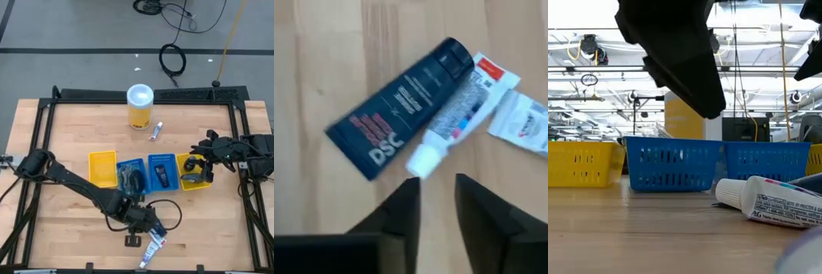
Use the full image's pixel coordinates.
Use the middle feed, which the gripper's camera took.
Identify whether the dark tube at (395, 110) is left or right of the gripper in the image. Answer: Left, that's it.
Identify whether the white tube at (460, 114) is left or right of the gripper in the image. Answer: Right, that's it.
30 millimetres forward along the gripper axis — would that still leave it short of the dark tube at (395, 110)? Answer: yep
